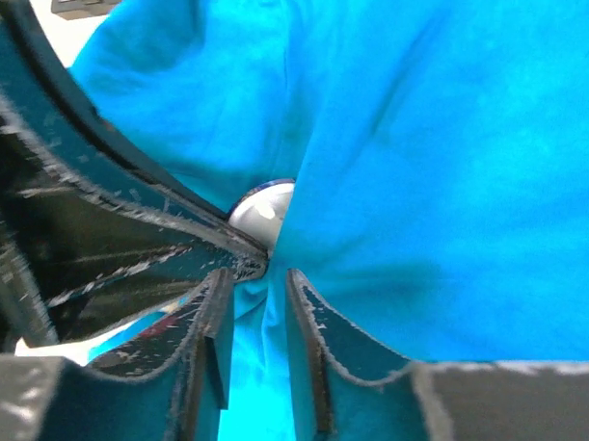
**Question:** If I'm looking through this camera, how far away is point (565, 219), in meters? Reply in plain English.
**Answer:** The z-distance from the camera to point (565, 219) is 0.148 m.

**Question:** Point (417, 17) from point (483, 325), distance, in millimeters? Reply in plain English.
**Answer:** The distance from point (417, 17) to point (483, 325) is 115 mm.

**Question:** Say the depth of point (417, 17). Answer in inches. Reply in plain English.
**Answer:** In camera coordinates, point (417, 17) has a depth of 6.1 in.

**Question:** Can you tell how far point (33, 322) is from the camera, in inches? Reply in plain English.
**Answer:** Seen from the camera, point (33, 322) lies at a depth of 4.7 in.

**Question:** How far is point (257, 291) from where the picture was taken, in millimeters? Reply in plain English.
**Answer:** Relative to the camera, point (257, 291) sits at a depth of 176 mm.

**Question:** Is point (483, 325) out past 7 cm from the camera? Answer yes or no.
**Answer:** yes

